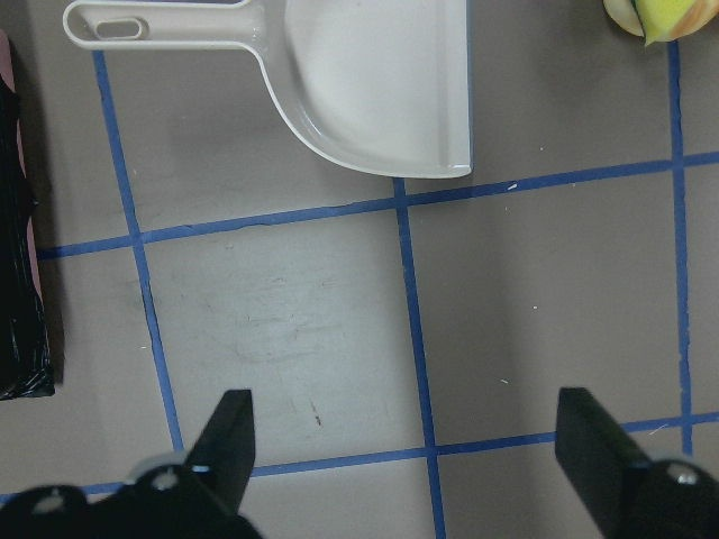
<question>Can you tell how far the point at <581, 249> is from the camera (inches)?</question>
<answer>18.2 inches</answer>
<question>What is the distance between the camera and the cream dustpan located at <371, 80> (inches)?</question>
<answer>17.4 inches</answer>
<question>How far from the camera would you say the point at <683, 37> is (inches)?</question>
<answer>17.0 inches</answer>
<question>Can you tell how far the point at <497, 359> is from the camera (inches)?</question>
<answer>18.9 inches</answer>
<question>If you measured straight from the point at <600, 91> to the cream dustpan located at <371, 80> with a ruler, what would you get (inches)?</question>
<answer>7.6 inches</answer>
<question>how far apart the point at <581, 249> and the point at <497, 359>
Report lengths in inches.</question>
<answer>4.9 inches</answer>
